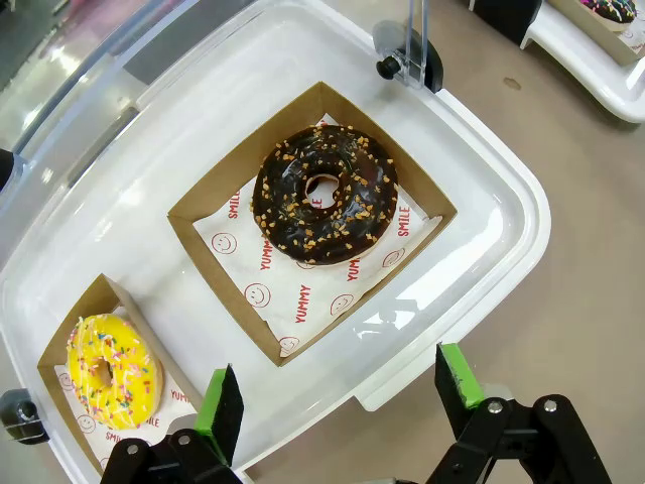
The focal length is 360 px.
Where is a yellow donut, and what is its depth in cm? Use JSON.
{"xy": [115, 372], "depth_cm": 22.4}
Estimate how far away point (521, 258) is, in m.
0.20
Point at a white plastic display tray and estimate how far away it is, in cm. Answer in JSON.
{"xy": [108, 227], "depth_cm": 28.1}
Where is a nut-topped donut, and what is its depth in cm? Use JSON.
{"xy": [333, 234], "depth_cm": 21.0}
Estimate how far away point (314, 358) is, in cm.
23.6
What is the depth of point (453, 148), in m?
0.23
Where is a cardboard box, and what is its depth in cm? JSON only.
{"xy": [238, 166], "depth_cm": 24.7}
